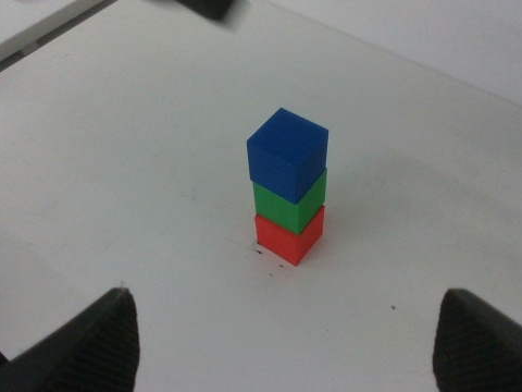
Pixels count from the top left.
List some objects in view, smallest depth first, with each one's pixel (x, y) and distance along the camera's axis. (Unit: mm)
blue cube: [287, 155], 386 mm
green cube: [294, 218], 435 mm
red cube: [291, 247], 474 mm

